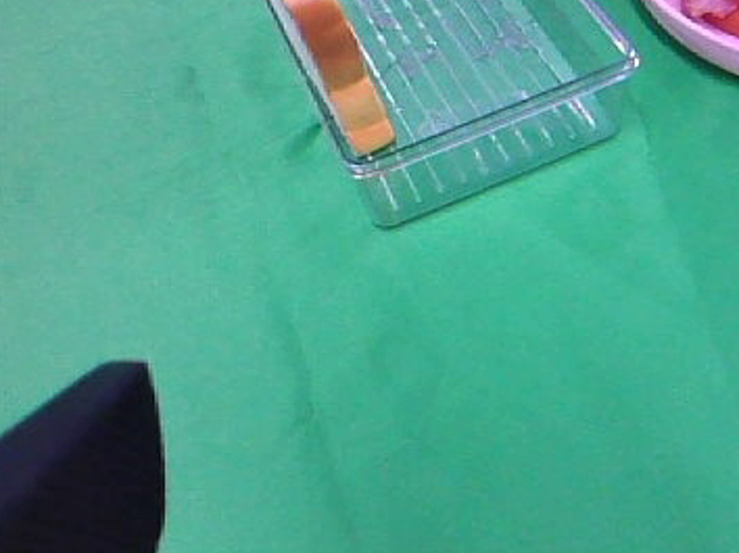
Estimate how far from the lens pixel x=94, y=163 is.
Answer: Looks like 50.1 centimetres.
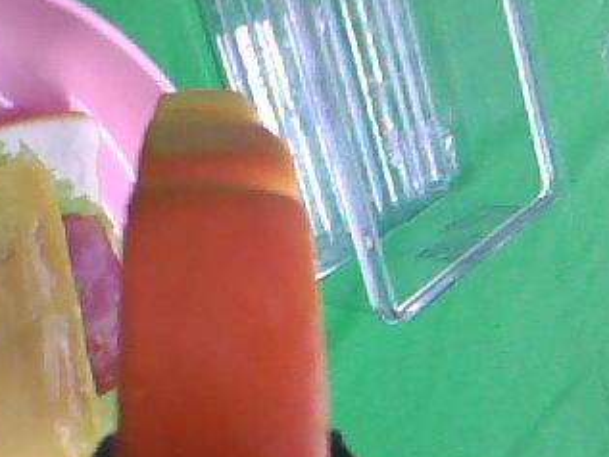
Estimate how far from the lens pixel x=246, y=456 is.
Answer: Looks like 8.3 centimetres.
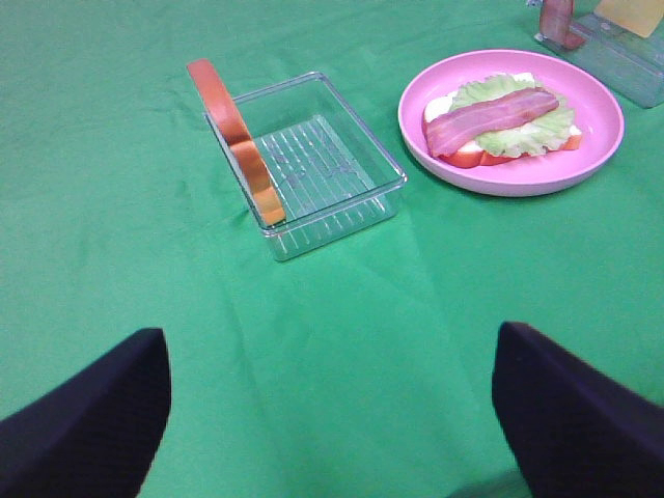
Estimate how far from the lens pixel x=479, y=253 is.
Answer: Looks like 43.5 centimetres.
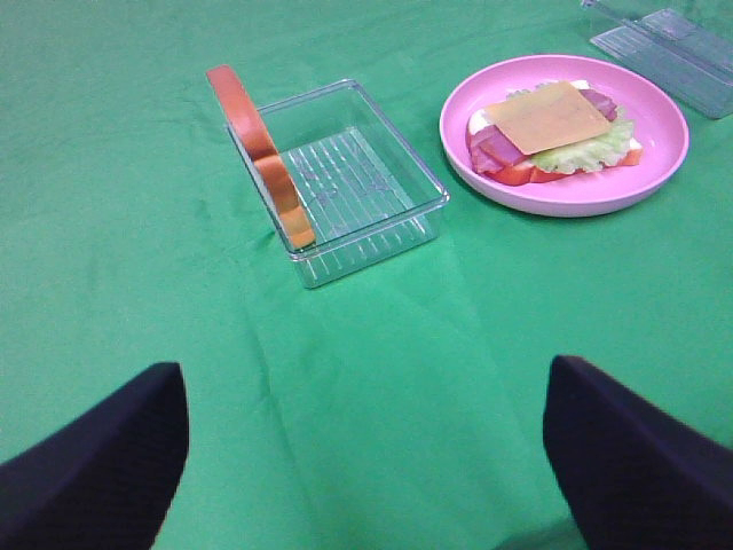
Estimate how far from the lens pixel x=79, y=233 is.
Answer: Looks like 50.9 centimetres.
